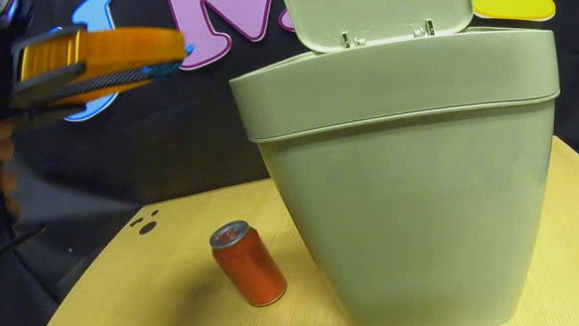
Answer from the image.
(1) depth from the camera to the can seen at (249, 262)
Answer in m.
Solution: That's 0.371 meters.
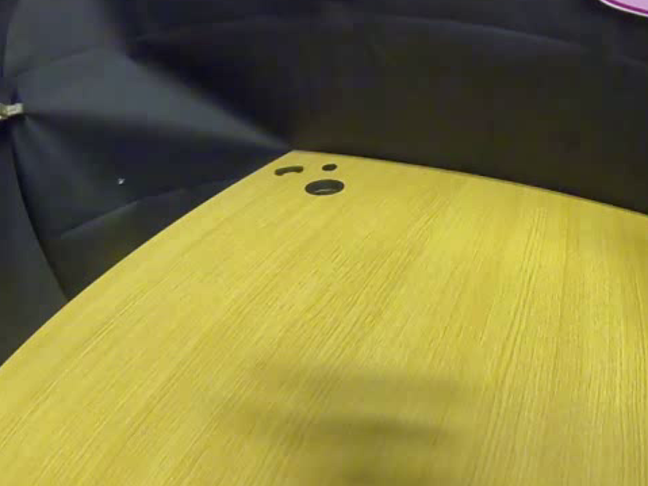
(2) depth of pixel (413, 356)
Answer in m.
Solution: That's 0.309 meters.
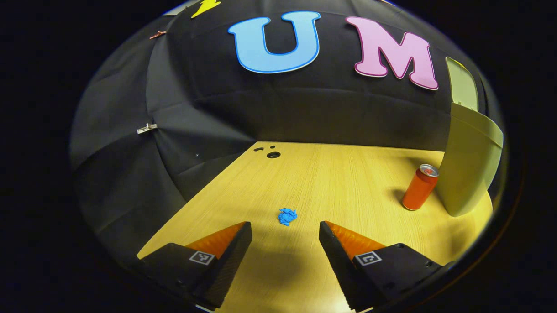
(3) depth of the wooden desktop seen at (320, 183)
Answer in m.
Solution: That's 0.369 meters.
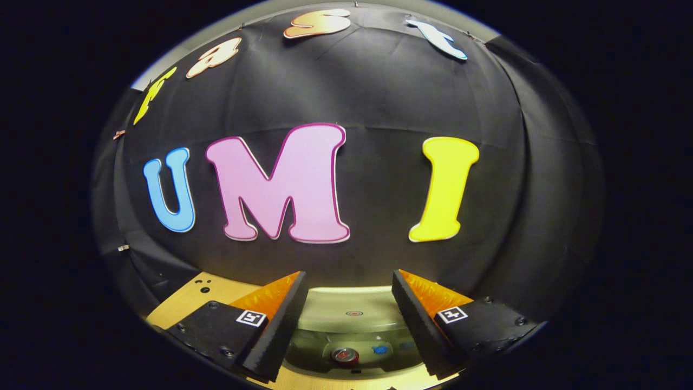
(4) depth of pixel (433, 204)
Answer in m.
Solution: That's 0.408 meters.
